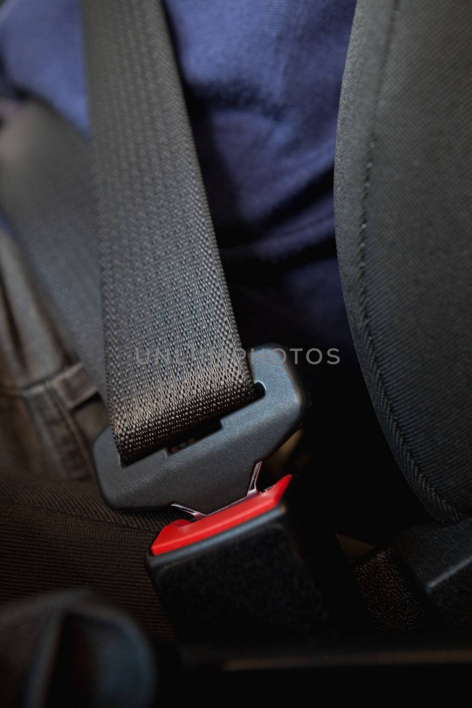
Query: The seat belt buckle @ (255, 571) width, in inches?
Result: Approximately 1.4 inches.
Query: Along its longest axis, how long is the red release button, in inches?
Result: Approximately 1.6 inches.
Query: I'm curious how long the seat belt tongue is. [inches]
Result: Approximately 2.5 inches.
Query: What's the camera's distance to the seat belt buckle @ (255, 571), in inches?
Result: Approximately 7.7 inches.
